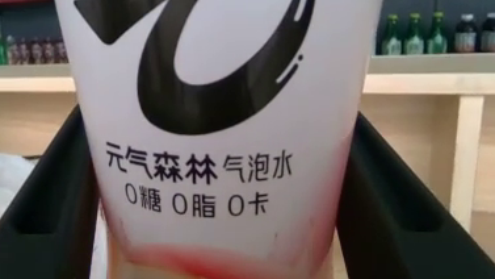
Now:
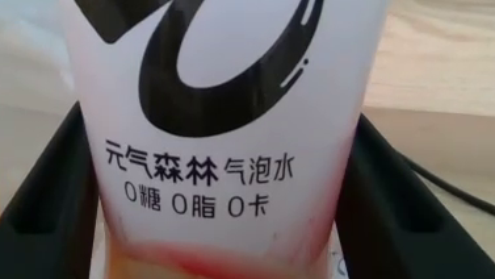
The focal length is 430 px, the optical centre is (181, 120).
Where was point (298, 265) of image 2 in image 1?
on the gripper
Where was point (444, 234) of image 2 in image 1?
on the gripper
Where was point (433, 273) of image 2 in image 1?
on the gripper
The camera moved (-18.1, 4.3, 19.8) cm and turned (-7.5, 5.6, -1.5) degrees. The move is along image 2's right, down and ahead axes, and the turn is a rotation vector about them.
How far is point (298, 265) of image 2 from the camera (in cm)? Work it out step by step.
In image 1: it moves with the camera, so can't triangulate
Depth by eye ≈ 9.2 cm
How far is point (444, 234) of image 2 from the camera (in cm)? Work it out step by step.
In image 1: it moves with the camera, so can't triangulate
Depth by eye ≈ 7.7 cm
